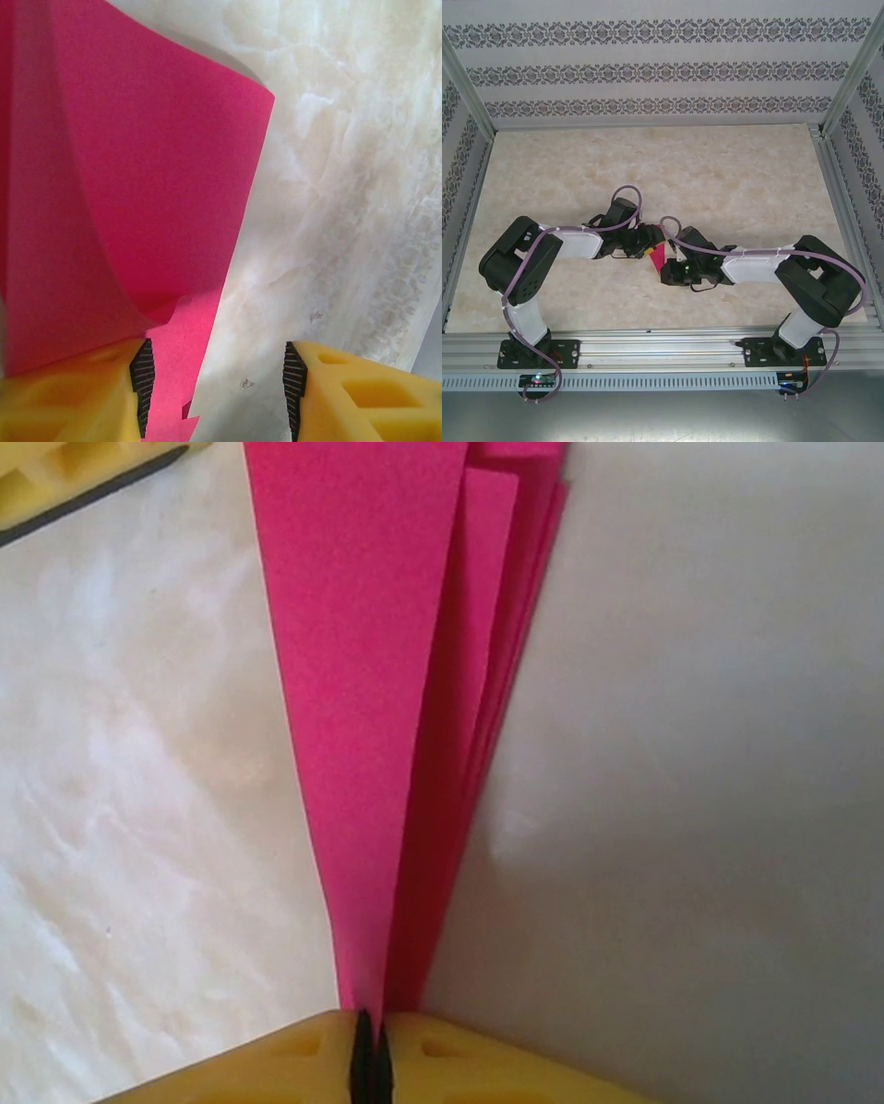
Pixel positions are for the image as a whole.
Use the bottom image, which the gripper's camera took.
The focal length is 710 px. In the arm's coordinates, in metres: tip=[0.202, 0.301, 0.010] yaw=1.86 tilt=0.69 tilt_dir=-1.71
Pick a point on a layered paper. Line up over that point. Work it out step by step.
Layered paper: at (371, 608)
Where the gripper would land: (382, 1040)
Error right in the image: about 0.000 m
Error up in the image: about 0.056 m
Image right, in the arm's axes = (cos(yaw), sin(yaw)) = (cos(1.86), sin(1.86)) = (-0.285, 0.958)
Image up, in the arm's axes = (-sin(yaw), cos(yaw)) = (-0.958, -0.285)
Move = error right * image right + error up * image up = 0.000 * (-0.285, 0.958) + 0.056 * (-0.958, -0.285) = (-0.054, -0.016) m
Goal = tip + move = (0.202, 0.301) + (-0.054, -0.016) = (0.148, 0.285) m
Length of the move = sqrt((-0.054)^2 + (-0.016)^2) = 0.056 m
Lined up already (within 0.02 m)? 0.056 >= 0.02, so no
